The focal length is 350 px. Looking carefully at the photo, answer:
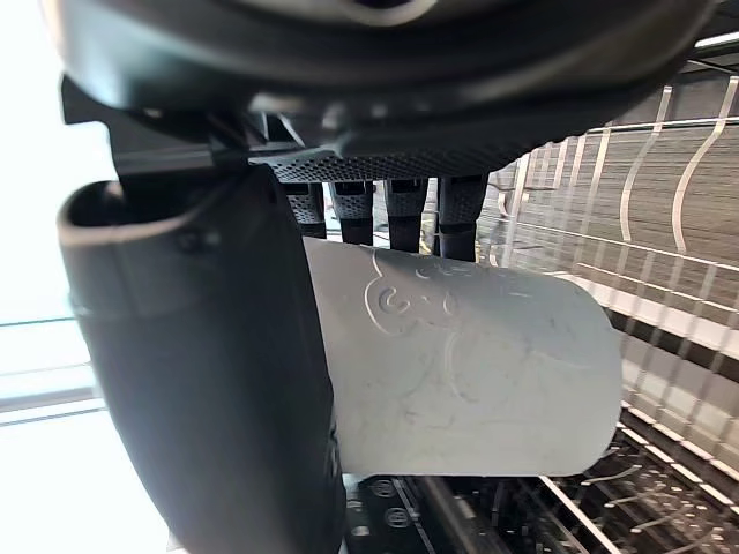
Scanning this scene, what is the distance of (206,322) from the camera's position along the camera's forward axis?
45 mm

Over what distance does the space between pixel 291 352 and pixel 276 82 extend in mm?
38

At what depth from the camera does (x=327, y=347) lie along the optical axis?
8.1 centimetres

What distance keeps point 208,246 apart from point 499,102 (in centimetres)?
4.3

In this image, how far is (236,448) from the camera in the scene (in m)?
0.05

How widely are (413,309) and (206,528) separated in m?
0.06

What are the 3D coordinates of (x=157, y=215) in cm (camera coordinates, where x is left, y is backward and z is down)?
(2.9, -4.7, -0.9)

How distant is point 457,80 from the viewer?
0.149ft

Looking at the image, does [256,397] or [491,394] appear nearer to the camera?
[256,397]

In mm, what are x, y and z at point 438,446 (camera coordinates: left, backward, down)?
(-15, -85, 40)

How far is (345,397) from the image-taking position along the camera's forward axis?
0.266ft

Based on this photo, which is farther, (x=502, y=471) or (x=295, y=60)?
(x=502, y=471)

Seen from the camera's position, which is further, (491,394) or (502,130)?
(491,394)

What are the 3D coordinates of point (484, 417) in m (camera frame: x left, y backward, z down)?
(-0.027, -0.087, 0.034)

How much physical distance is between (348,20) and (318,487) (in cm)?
7.2

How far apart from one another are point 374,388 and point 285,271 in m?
0.04

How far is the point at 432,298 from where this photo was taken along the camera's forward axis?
9.2 cm

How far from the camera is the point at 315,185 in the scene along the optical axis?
103mm

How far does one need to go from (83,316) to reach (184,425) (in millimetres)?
19

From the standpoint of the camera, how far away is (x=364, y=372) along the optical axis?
0.08 m

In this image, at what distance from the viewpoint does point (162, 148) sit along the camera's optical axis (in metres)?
0.05
